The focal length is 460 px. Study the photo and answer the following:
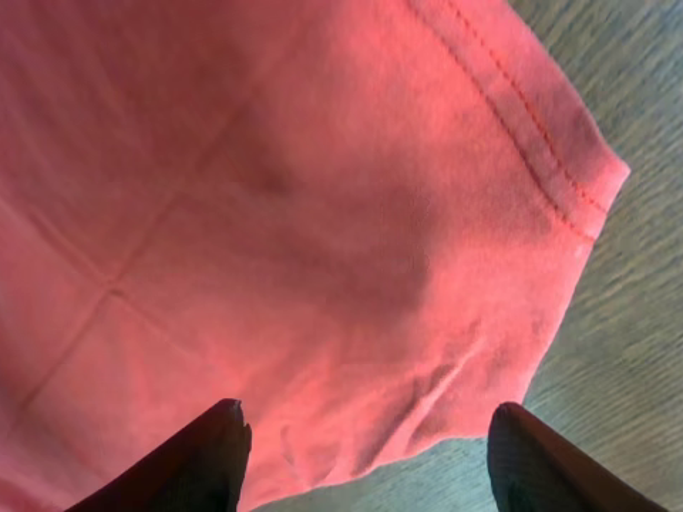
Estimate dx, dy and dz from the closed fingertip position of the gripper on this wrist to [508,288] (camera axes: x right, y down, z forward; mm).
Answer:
(40, -26, 28)

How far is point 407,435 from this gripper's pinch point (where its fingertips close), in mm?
84

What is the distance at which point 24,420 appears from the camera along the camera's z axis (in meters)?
0.302

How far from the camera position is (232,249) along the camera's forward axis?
0.505 feet

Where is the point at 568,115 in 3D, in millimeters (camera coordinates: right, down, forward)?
(49, -30, 95)

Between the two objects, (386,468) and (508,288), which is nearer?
(508,288)

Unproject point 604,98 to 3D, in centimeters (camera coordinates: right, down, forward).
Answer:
(5.5, -3.3, 9.2)

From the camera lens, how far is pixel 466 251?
0.121m

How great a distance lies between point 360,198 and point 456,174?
1.05 inches

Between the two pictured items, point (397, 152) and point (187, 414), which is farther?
point (187, 414)

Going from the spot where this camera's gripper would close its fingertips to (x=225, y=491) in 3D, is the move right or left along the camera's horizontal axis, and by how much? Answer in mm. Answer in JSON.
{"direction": "left", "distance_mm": 26}

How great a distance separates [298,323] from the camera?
0.526ft

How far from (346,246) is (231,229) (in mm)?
40

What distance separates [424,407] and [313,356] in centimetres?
4.3

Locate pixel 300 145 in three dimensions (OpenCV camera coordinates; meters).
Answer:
(-0.011, -0.029, 0.124)

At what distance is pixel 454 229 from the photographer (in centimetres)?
11.9

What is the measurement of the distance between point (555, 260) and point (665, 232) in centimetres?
2.5

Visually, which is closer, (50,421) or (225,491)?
(225,491)

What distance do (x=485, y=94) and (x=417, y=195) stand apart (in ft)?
0.098

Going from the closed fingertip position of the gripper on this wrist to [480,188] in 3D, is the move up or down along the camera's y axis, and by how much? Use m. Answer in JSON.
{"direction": "up", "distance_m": 0.051}

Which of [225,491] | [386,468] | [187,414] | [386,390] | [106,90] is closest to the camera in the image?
[225,491]

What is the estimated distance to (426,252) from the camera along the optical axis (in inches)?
4.97

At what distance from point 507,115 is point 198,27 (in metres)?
0.079

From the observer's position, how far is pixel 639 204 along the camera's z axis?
10.0cm

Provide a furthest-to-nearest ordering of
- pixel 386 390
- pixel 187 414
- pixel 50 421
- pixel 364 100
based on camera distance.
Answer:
1. pixel 50 421
2. pixel 187 414
3. pixel 386 390
4. pixel 364 100

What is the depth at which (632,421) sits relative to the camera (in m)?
0.131

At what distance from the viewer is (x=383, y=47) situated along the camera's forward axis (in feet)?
0.337
